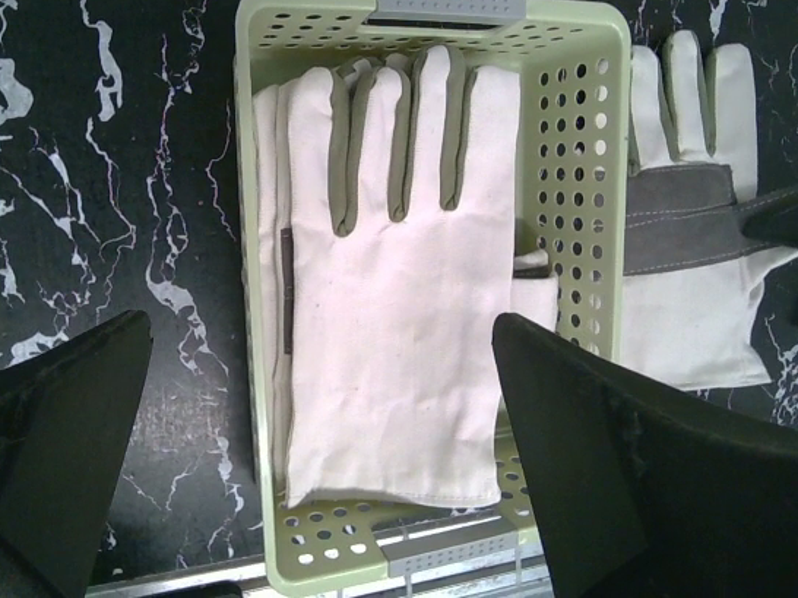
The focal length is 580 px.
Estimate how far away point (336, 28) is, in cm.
28.7
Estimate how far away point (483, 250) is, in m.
0.334
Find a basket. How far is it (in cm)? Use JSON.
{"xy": [566, 48], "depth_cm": 32.9}
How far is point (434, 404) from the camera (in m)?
0.334
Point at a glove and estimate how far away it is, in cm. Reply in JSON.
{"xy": [693, 269], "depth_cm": 39.7}
